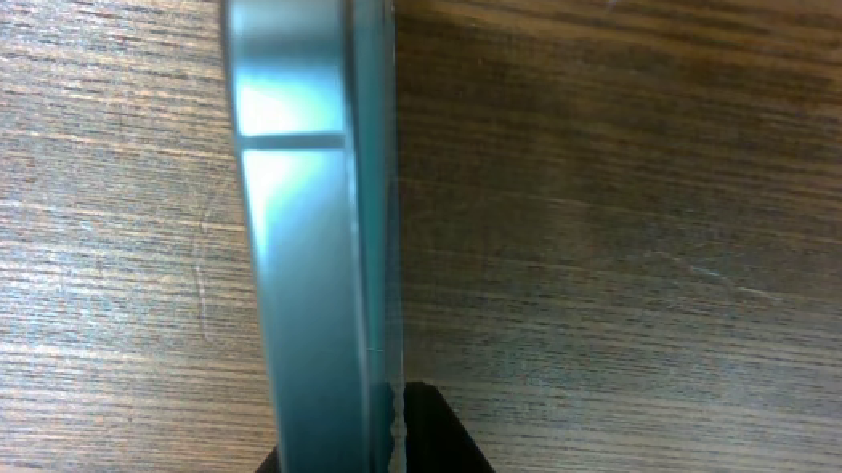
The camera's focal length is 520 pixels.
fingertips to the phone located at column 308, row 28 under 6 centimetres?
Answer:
No.
